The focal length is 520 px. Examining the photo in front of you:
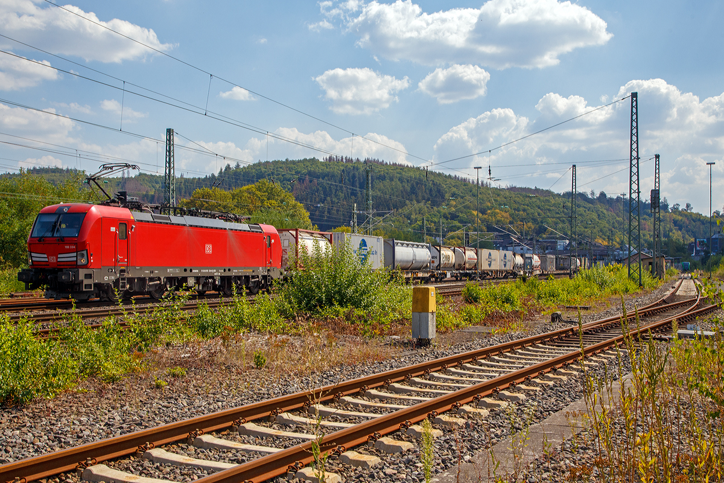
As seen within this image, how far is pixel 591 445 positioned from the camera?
17.0ft

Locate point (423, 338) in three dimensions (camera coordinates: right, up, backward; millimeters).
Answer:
(1359, -2129, -11383)

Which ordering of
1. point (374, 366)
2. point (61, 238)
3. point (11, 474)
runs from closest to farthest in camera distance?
point (11, 474), point (374, 366), point (61, 238)

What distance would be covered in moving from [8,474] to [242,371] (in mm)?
4373

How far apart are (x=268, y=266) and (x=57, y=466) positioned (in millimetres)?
21707

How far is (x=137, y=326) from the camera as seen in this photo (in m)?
10.1

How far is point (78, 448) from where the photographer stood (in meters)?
4.62

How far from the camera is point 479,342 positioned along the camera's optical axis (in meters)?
12.2

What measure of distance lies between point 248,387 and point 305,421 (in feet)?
6.23

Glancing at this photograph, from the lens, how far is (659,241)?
5209 centimetres

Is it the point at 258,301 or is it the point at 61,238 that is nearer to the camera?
the point at 258,301

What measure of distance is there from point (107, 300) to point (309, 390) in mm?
16009

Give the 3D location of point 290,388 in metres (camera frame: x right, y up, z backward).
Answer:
(-1.02, -2.11, -7.42)

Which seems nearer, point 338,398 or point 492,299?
point 338,398

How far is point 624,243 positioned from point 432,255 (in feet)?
169

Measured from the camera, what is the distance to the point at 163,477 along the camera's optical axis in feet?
14.7

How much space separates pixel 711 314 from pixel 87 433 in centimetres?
2032

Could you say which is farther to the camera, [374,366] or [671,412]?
[374,366]

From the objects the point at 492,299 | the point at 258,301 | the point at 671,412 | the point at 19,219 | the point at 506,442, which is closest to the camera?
the point at 506,442

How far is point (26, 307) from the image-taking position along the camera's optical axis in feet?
56.4

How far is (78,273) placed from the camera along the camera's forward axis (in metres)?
16.2

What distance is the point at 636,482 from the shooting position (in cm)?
420

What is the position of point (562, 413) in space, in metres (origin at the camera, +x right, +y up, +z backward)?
(2.46, -2.11, -6.36)
